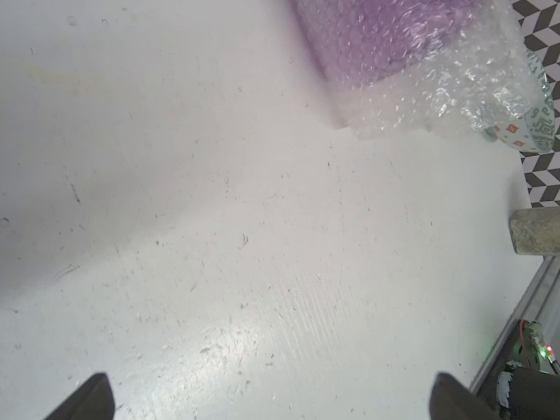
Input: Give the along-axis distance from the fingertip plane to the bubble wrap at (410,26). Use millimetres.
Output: Around 177 millimetres forward.
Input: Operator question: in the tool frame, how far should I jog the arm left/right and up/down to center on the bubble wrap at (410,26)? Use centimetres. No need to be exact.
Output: Go 11 centimetres right and 6 centimetres up.
